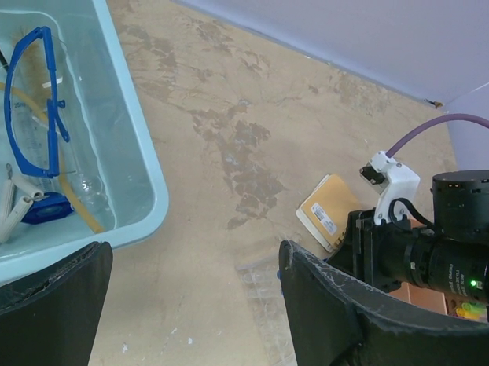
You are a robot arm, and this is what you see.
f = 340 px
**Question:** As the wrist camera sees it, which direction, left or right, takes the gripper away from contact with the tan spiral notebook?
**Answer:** left

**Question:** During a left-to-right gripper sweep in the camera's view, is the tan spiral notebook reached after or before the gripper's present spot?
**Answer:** after

